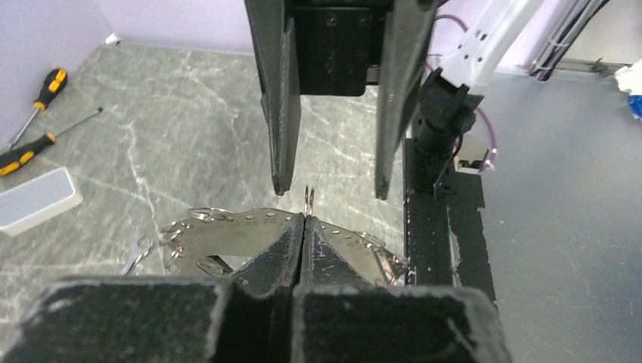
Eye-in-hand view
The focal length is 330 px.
What margin of depth does the surface at (147,33) have over the surface at (230,91)?
A. 23 cm B. 75 cm C. 41 cm D. 12 cm
-> D
The surface at (206,246) is how far from the camera?
A. 29 cm B. 45 cm
-> B
Range to the surface at (518,328)?
A. 41 cm B. 80 cm
-> A
Given the surface at (388,221) and the surface at (194,121), return the one closer to the camera.
A. the surface at (388,221) B. the surface at (194,121)
-> A
Check: the surface at (465,141) nearer than 100 cm to camera?
A. Yes B. No
-> A
